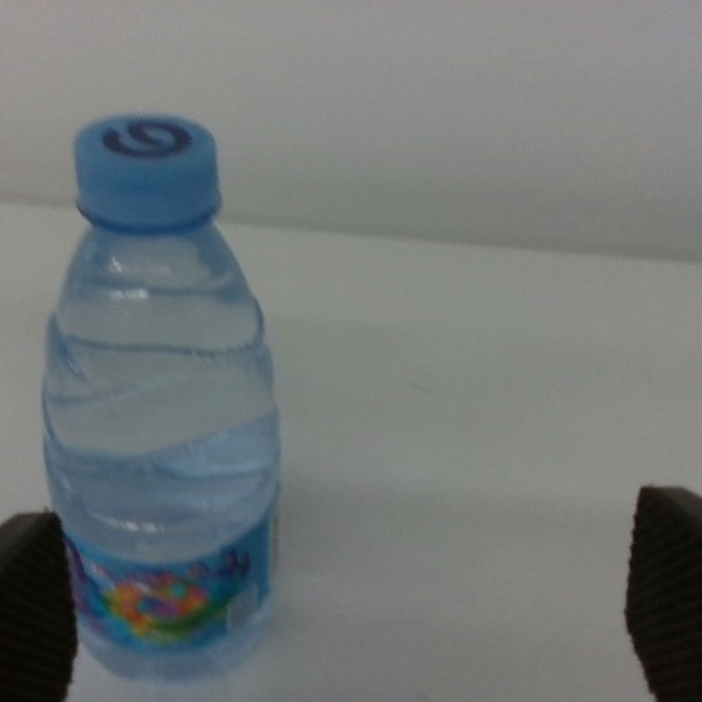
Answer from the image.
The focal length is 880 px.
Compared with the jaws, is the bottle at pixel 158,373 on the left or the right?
Left

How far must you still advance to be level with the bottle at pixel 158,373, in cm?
Around 9.6 centimetres

